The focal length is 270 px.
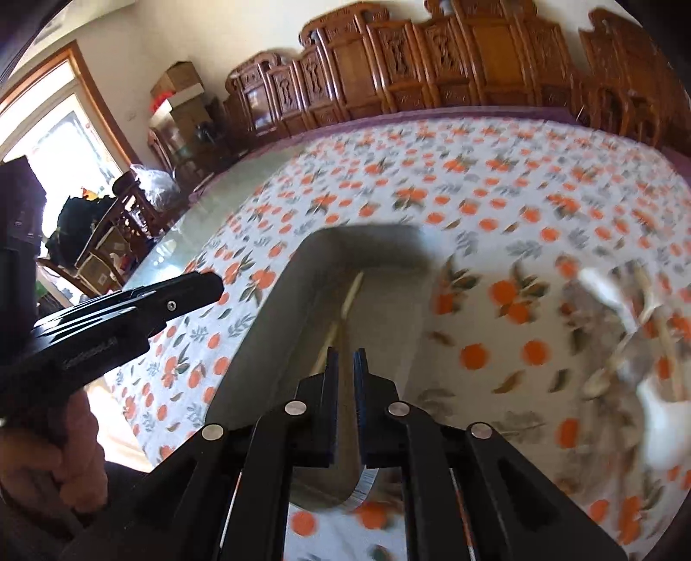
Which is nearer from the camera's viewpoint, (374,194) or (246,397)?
(246,397)

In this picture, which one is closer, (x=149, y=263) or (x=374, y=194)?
(x=374, y=194)

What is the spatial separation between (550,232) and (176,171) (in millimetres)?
1865

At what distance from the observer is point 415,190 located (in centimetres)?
33.2

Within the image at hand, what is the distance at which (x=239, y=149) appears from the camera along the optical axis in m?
1.66

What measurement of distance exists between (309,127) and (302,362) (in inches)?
59.41

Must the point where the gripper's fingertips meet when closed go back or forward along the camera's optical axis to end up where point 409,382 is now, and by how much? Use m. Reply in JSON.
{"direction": "forward", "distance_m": 0.048}

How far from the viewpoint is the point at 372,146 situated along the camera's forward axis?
50.0 cm

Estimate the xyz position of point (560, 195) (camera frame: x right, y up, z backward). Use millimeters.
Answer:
(271, 120, -234)

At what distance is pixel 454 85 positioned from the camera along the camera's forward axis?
0.83m

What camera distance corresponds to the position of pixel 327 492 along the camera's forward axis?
0.14m

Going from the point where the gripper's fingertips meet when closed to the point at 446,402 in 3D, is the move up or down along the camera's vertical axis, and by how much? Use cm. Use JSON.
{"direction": "down", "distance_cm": 3.9}

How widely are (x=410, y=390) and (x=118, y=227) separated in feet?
4.24

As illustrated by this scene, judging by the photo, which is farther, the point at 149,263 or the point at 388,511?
the point at 149,263

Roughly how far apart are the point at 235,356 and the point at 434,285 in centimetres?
17.2

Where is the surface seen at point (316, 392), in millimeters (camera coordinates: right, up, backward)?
(-10, -36, -89)

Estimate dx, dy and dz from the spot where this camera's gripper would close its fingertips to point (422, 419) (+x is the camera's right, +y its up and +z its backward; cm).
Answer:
(2.2, -0.2, 5.9)

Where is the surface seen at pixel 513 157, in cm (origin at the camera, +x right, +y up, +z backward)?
(26.5, 20.9, -31.6)

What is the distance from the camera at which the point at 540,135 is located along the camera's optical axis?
34.1 centimetres

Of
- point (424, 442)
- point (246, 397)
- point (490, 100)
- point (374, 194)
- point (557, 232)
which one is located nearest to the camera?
point (424, 442)

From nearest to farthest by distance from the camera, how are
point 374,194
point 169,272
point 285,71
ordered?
1. point 374,194
2. point 169,272
3. point 285,71

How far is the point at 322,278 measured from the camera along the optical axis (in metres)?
0.27

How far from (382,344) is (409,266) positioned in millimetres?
78

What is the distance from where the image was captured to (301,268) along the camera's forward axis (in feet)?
0.78

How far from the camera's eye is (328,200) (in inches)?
15.55

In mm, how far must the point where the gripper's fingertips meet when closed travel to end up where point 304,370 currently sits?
97

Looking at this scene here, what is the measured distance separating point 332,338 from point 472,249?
15.7cm
